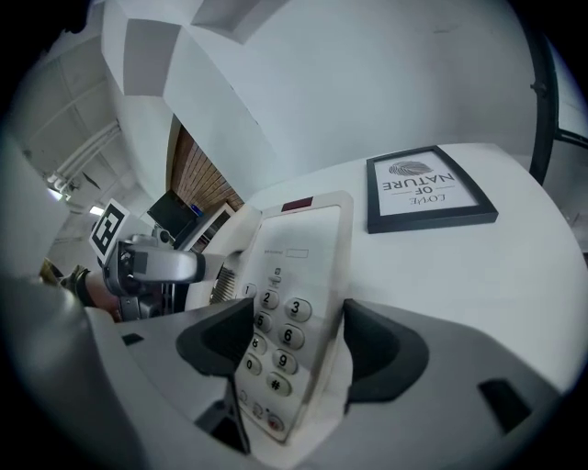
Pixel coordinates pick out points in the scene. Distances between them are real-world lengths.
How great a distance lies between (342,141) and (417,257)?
1.060 feet

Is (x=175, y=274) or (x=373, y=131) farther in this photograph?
(x=373, y=131)

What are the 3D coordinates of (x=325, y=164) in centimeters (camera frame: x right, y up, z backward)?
(8.7, 19.6, -37.9)

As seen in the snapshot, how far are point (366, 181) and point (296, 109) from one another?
0.257 metres

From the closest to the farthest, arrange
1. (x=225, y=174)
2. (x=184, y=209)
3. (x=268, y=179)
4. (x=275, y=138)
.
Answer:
(x=275, y=138), (x=268, y=179), (x=225, y=174), (x=184, y=209)

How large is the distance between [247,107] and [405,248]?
0.508 metres

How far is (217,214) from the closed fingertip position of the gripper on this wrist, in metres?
1.324

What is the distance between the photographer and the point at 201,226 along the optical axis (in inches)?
43.72

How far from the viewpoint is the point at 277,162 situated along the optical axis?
447 millimetres

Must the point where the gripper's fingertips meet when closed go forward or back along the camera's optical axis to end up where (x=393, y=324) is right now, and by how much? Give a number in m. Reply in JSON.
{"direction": "back", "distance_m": 0.056}

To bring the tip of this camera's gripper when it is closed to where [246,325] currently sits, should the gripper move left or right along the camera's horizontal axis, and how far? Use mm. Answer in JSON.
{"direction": "left", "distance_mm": 24}

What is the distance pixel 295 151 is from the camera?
38.8 cm

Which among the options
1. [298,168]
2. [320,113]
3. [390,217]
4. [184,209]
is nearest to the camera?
[390,217]

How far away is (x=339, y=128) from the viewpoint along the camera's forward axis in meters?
0.284

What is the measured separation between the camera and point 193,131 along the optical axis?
1.505 ft

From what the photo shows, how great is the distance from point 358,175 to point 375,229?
166 mm

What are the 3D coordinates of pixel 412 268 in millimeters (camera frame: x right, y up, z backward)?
(108, -34, -106)

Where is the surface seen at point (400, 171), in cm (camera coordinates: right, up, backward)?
(17.5, 10.2, -19.1)

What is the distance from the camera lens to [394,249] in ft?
0.419

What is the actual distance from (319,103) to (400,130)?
0.194 meters

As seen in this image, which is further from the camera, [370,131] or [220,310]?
[370,131]

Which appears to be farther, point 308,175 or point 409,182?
point 308,175

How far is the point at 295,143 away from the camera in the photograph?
1.199 feet

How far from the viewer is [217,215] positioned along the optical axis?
1.192m

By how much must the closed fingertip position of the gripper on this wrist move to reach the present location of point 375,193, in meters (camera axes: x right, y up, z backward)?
(0.120, 0.108, -0.072)

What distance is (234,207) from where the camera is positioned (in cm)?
132.3

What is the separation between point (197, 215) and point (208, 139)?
1.321m
